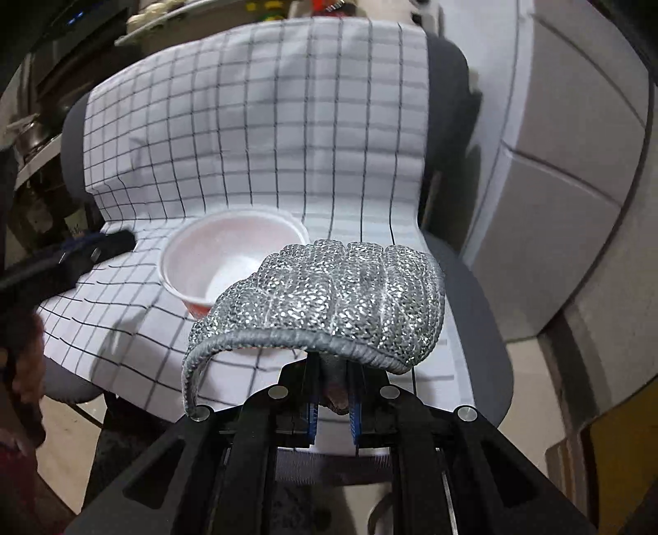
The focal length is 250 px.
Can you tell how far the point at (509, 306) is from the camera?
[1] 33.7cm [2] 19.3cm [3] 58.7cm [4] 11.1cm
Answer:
3
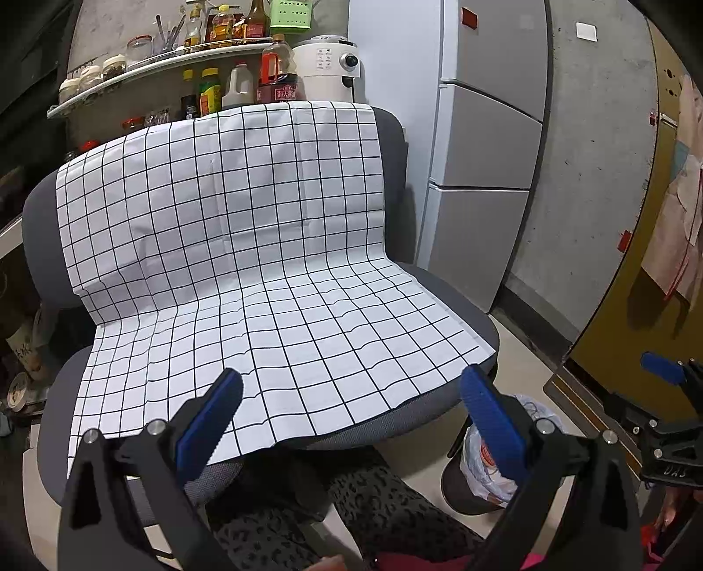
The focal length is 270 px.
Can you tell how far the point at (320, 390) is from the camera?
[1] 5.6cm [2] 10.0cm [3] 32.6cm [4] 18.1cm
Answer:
3
